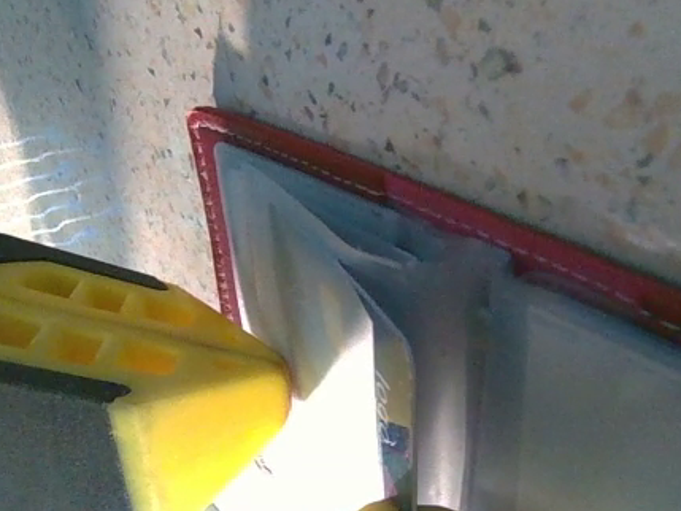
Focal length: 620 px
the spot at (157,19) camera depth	14.0 centimeters
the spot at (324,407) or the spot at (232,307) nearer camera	the spot at (324,407)
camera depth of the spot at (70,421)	10.2 centimeters
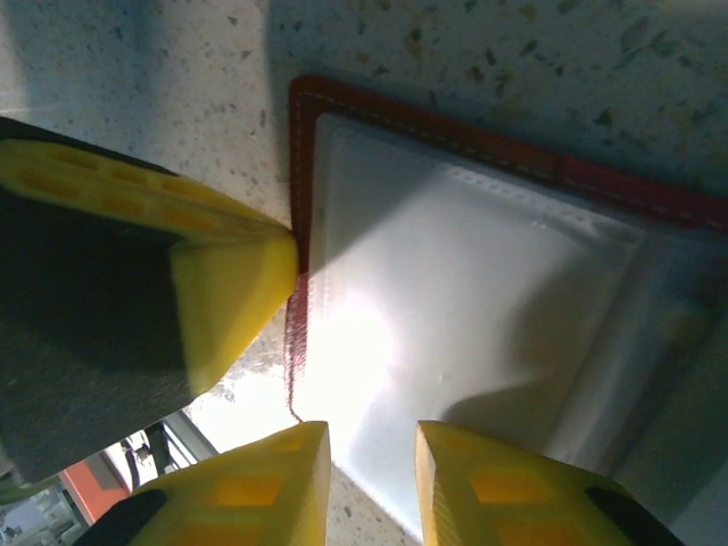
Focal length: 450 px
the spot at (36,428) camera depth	7.8 centimeters
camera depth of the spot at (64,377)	7.6 centimeters
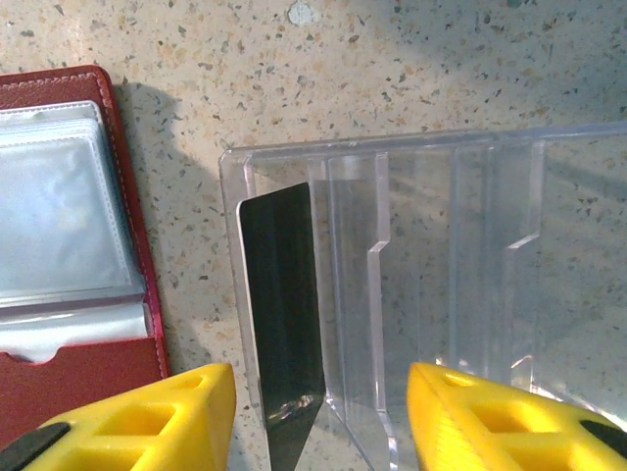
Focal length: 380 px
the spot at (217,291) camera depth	15.1 centimeters
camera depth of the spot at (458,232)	14.4 centimeters
